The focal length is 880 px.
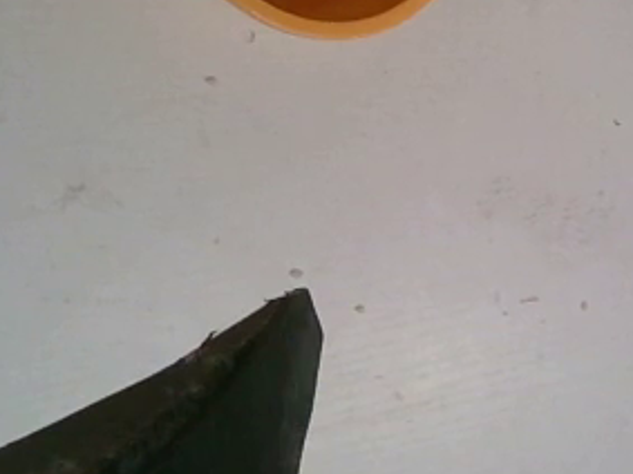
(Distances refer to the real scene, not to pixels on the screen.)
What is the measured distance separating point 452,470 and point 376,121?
6.39 inches

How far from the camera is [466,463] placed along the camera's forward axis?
400 mm

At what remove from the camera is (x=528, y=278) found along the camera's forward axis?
39.3 cm

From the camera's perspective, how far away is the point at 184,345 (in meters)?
0.346

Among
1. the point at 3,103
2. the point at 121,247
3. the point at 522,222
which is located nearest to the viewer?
the point at 3,103

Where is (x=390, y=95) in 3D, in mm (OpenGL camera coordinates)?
(30, 58, -354)

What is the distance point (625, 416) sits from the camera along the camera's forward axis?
42.9cm

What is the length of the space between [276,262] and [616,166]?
0.552 feet

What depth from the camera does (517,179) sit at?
0.382m

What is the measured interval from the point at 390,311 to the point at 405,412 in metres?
0.047

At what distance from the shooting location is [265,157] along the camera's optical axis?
34.2 cm

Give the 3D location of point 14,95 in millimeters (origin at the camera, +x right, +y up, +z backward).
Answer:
(-99, 48, -310)

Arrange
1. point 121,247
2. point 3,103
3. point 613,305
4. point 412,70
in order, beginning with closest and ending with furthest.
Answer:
point 3,103 < point 121,247 < point 412,70 < point 613,305

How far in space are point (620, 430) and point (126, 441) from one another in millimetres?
385

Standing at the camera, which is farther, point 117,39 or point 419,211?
point 419,211

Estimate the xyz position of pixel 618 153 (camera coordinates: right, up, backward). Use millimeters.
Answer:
(142, 39, -398)

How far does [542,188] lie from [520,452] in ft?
0.411

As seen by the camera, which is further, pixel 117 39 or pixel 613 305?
pixel 613 305

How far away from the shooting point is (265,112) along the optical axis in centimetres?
33.9

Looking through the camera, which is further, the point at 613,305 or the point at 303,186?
the point at 613,305

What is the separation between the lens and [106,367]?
0.338m

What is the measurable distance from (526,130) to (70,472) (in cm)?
32.3

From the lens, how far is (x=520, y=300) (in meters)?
0.394
